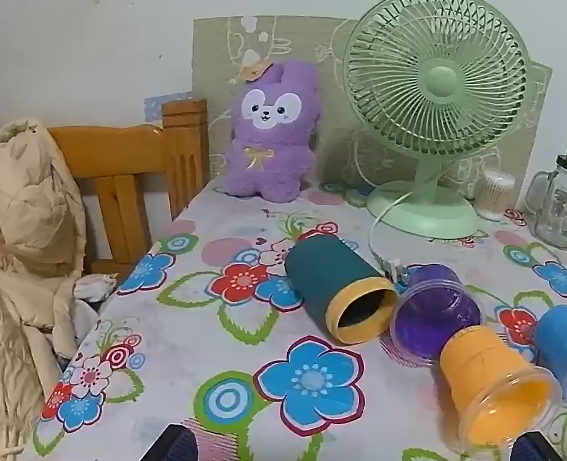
the point at (303,44) observed depth: 57.1 centimeters
less depth (the point at (519,408) vs the point at (291,149)): the point at (519,408)
range the point at (291,149) to the point at (342,103): 13.5 centimeters
shallower of the point at (428,0) and the point at (342,103): the point at (428,0)
the point at (290,114) distance from the point at (303,44): 14.0 centimeters
distance camera to the point at (198,383): 27.5 centimeters
the point at (290,114) depth from viewpoint: 54.5 centimeters
